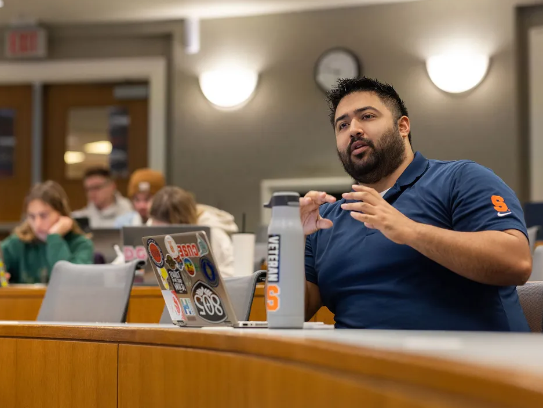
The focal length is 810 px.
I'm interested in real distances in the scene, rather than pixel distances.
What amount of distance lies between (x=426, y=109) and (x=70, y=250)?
318 cm

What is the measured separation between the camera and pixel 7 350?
6.37ft

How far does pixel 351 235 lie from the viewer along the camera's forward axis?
1870 mm

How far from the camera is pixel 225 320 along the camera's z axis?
1643 millimetres

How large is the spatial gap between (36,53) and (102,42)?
0.59 metres

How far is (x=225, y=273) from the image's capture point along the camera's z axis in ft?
12.1

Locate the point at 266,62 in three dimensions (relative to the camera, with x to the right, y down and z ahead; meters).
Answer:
(-0.04, -1.19, 6.79)

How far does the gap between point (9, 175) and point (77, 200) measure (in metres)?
0.68

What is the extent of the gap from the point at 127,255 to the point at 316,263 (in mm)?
1707

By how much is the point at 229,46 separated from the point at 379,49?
1.30 metres

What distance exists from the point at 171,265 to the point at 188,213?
2.18 m

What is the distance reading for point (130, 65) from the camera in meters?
7.08

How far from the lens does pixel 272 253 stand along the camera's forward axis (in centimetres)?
146

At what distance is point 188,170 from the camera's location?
272 inches

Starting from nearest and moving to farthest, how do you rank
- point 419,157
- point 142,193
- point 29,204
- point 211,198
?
point 419,157 → point 29,204 → point 142,193 → point 211,198

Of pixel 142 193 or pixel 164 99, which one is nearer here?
pixel 142 193

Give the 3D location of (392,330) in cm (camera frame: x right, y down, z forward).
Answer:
(19, 20, 127)

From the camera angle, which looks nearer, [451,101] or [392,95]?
[392,95]

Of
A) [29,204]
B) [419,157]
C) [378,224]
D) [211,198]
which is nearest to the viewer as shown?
[378,224]

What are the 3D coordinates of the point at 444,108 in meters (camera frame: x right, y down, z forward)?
(1.35, -0.75, 6.31)

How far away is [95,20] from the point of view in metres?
7.04

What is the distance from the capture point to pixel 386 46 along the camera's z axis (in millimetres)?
6467

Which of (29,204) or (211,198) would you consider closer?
(29,204)
